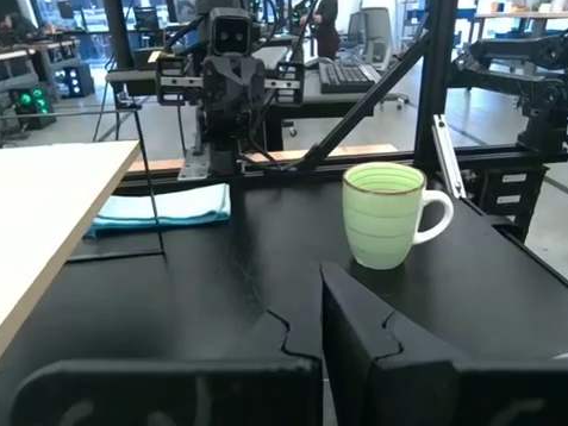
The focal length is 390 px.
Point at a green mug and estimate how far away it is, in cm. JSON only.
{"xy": [382, 215], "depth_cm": 39.6}
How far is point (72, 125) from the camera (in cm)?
422.3
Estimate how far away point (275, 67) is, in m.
0.50
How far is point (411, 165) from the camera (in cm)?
71.3
